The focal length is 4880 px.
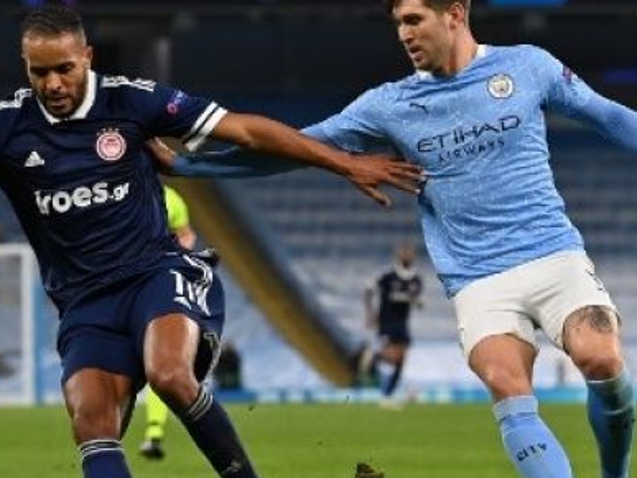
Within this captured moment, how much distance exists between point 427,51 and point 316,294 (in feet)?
176

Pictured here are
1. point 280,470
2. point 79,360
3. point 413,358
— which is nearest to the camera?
point 79,360

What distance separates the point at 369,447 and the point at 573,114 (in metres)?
22.8

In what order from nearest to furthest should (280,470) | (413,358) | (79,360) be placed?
(79,360) < (280,470) < (413,358)

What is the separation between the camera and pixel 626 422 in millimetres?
17366

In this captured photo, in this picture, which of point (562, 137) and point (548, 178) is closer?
point (548, 178)

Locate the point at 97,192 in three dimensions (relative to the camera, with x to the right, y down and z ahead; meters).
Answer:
(-0.75, -0.16, 16.56)

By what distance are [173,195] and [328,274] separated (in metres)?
40.9

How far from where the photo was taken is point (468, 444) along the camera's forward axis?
41.0 m

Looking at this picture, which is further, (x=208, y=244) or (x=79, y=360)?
(x=208, y=244)

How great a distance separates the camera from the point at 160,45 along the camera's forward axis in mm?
77122

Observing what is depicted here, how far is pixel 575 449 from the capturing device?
38761 mm

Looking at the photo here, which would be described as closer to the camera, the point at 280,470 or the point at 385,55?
the point at 280,470

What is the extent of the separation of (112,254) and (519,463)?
1.58 m

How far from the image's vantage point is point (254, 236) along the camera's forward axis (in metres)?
71.7

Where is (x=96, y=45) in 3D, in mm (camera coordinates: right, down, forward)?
(-3595, -3129, 78926)

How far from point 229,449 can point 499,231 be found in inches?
50.6

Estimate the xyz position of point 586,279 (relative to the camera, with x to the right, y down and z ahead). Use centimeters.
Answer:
(94, 14, 1702)

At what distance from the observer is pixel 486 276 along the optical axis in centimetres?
1711

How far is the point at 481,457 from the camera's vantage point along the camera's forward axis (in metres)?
36.9

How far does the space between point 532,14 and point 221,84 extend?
6.58m

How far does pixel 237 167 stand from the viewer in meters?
17.4

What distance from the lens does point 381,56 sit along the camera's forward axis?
261 feet
